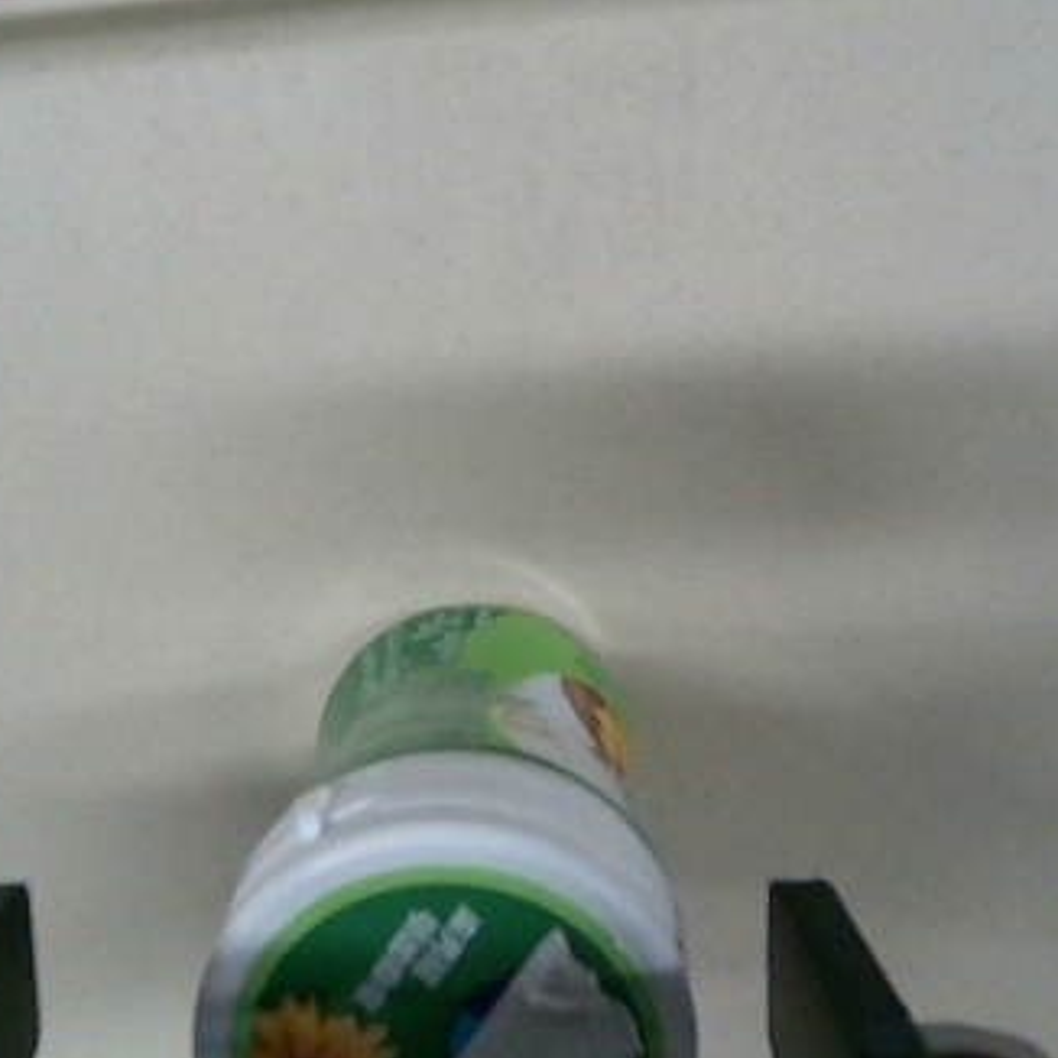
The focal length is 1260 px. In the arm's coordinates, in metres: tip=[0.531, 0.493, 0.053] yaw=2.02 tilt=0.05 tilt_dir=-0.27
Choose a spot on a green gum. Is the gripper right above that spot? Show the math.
Green gum: pixel (446, 978)
Where the gripper would land: (407, 891)
Error right in the picture ≈ 0.006 m
Error up in the picture ≈ 0.003 m
Picture right, in the arm's axes = (cos(yaw), sin(yaw)) = (cos(2.02), sin(2.02)) = (-0.434, 0.901)
Picture up, in the arm's axes = (-sin(yaw), cos(yaw)) = (-0.901, -0.434)
Move = error right × picture right + error up × picture up = 0.006 × (-0.434, 0.901) + 0.003 × (-0.901, -0.434) = (-0.005, 0.004) m
Goal = tip + move = (0.531, 0.493) + (-0.005, 0.004) = (0.526, 0.497) m
Length of the move = √((-0.005)² + 0.004²) = 0.006 m
Lined up (within 0.02 m)? 0.006 < 0.02, so yes
